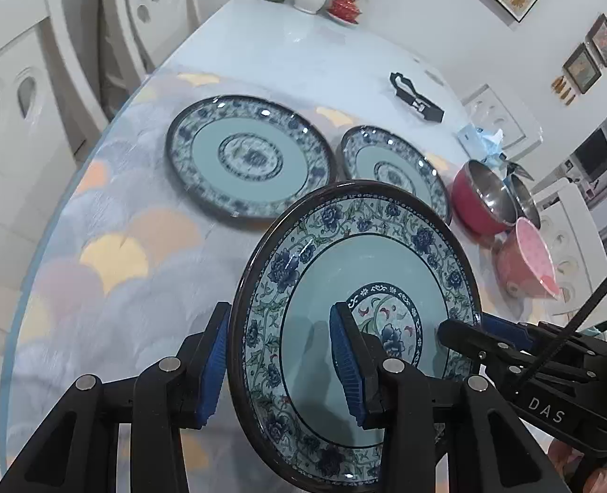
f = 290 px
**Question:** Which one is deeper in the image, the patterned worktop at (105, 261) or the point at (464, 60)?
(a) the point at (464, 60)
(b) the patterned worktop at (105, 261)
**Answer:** a

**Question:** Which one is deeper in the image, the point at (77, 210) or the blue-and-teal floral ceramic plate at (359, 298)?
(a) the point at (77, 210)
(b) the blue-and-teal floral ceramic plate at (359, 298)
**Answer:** a

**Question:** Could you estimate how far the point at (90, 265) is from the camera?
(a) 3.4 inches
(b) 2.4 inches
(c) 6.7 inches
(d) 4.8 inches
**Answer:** c

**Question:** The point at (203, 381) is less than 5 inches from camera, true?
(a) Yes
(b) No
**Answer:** a

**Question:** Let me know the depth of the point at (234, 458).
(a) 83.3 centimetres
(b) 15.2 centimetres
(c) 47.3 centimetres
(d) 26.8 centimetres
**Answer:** b

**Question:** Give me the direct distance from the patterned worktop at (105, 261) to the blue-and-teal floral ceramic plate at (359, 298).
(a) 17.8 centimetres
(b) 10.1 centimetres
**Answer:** a

